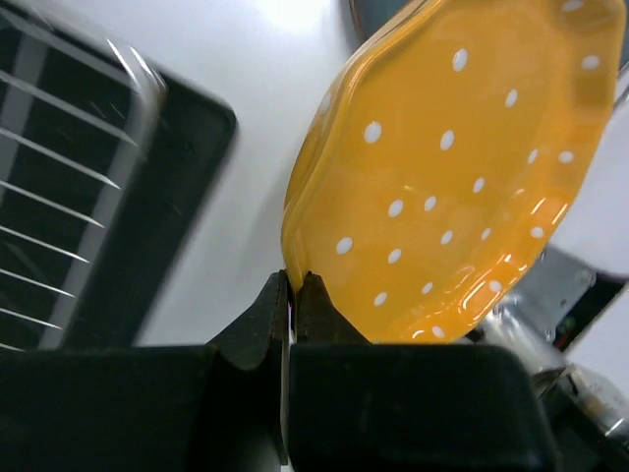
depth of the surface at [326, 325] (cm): 9.2
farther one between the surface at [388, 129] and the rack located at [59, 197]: rack located at [59, 197]
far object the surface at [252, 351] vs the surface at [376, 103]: surface at [376, 103]
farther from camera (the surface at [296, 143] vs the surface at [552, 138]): surface at [296, 143]
